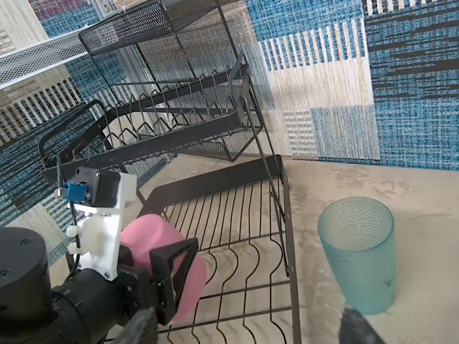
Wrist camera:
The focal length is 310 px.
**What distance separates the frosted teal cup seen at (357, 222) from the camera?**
That's 14.5 inches.

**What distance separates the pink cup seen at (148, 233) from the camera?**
That's 13.5 inches.

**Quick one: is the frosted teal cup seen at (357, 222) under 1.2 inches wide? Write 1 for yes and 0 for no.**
0

